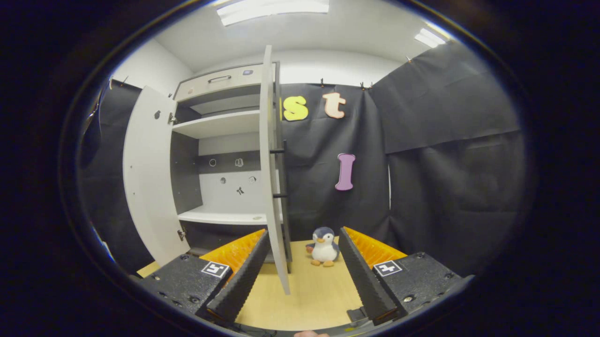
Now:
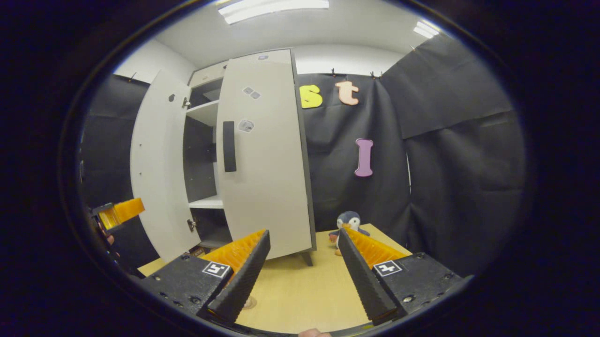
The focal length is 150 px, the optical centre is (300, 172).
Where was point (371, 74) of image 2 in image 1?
[361, 84]
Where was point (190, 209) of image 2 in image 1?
[179, 221]
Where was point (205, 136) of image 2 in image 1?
[191, 149]
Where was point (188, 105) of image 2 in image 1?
[174, 120]
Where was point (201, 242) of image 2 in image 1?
[191, 250]
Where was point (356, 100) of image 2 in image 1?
[342, 113]
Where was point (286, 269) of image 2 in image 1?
[266, 275]
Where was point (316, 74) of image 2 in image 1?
[304, 84]
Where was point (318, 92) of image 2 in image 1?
[304, 104]
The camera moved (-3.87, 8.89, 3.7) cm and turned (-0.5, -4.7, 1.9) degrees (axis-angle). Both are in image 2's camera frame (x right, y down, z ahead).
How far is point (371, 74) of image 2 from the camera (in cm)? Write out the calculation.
In image 1: (361, 84)
Lens distortion: too large to triangulate
Depth by eye ≈ 93.1 cm
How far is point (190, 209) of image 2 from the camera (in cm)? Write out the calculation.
In image 1: (179, 221)
Lens distortion: too large to triangulate
Depth by eye ≈ 49.6 cm
